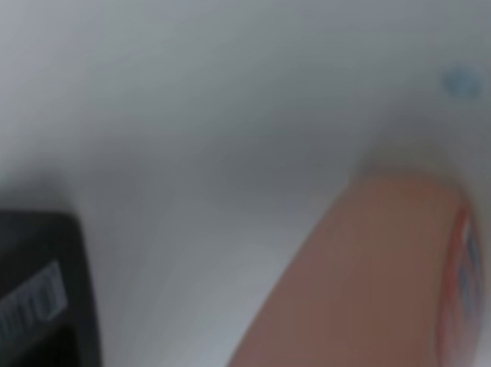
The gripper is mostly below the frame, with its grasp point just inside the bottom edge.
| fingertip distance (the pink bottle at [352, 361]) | 34 mm. |
